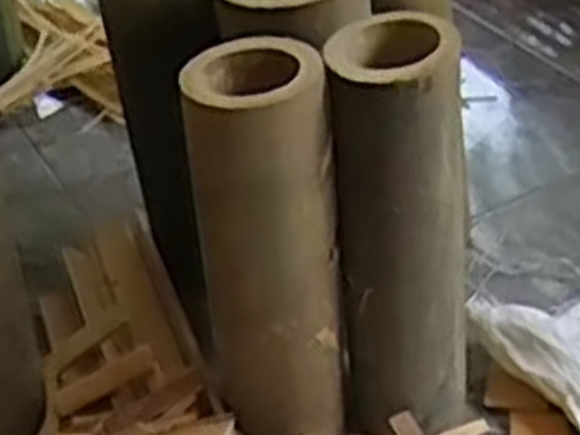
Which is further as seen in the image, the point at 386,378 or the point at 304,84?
the point at 386,378

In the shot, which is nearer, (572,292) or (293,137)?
(293,137)

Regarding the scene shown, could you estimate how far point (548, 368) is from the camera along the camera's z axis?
76.9 centimetres

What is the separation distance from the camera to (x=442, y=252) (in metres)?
0.696

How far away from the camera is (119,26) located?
80.8 cm

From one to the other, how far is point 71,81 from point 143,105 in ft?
1.195

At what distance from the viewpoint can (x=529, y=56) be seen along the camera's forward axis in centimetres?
120.7

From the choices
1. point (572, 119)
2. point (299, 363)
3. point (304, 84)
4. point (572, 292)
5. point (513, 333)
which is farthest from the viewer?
point (572, 119)

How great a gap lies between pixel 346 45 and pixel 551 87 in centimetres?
56.5

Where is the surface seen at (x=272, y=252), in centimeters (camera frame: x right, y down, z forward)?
(-1.0, 2.0, 65.4)

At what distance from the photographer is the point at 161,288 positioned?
87.8 centimetres

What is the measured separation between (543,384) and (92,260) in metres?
0.382

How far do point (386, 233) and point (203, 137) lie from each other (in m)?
0.126

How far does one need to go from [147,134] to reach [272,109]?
27.5 centimetres

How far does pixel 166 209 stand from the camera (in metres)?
0.877

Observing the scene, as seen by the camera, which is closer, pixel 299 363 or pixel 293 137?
pixel 293 137

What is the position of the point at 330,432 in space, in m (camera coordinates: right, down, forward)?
(0.027, 0.143, 0.760)

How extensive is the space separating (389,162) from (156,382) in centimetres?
25.3

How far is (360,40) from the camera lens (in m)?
0.670

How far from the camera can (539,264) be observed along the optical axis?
0.885 metres

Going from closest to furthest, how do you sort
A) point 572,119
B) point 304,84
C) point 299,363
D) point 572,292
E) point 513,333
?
1. point 304,84
2. point 299,363
3. point 513,333
4. point 572,292
5. point 572,119

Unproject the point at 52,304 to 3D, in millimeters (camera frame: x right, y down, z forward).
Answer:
(-187, 68, 916)

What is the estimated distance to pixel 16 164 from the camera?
3.640ft
